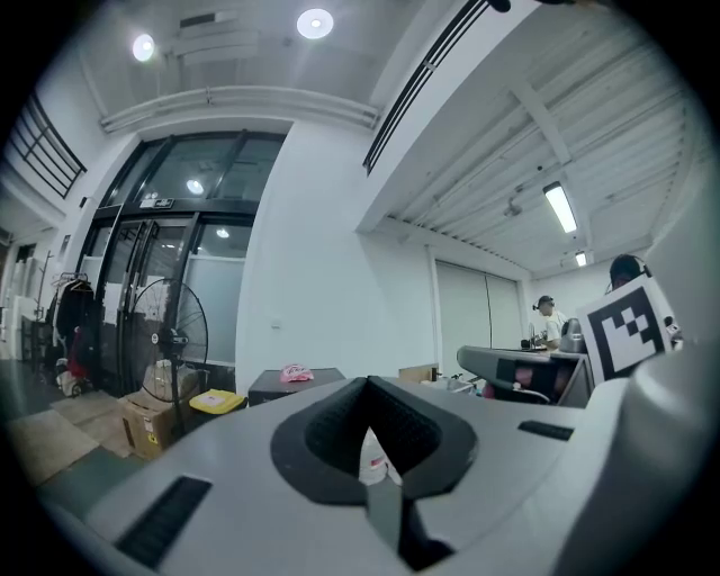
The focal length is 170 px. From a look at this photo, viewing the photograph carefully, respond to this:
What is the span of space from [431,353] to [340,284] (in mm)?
1448

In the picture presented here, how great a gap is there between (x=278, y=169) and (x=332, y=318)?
2050 millimetres

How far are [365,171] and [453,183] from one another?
4.622ft

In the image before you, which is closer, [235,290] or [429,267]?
[235,290]

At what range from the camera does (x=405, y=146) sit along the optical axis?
1005 millimetres

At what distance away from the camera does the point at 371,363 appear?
1.727m

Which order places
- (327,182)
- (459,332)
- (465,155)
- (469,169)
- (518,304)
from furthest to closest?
(518,304) → (459,332) → (327,182) → (469,169) → (465,155)

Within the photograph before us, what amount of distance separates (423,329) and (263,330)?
1.809 m

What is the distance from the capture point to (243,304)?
141.5 centimetres

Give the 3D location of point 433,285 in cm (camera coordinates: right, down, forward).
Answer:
(97.5, -6.1, 222.3)

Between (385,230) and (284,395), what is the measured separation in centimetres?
197.2

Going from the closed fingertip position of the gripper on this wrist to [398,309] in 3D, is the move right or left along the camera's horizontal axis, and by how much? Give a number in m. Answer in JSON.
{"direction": "right", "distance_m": 0.422}

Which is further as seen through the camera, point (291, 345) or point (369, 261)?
point (369, 261)

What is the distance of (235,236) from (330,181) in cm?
144.8

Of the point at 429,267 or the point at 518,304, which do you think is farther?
the point at 518,304

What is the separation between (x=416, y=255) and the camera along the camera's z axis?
225.4cm

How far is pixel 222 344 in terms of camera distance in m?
1.510

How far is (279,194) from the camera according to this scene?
176.0cm

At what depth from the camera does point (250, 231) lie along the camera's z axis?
193.1 centimetres

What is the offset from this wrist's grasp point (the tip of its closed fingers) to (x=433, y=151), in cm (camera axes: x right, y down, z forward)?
(50.9, -106.2, 86.7)

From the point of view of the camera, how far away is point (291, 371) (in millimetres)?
1042

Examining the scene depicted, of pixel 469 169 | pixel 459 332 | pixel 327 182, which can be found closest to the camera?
pixel 469 169

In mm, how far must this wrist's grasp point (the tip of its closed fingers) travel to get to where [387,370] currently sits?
1883

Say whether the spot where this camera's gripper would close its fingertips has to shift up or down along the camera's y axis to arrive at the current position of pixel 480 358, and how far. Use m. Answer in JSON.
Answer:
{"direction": "down", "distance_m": 0.023}

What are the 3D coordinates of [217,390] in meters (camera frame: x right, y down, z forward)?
(-1.349, 0.946, 1.149)

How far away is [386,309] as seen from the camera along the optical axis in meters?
1.918

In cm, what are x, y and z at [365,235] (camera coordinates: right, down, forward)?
(3.0, -66.6, 202.9)
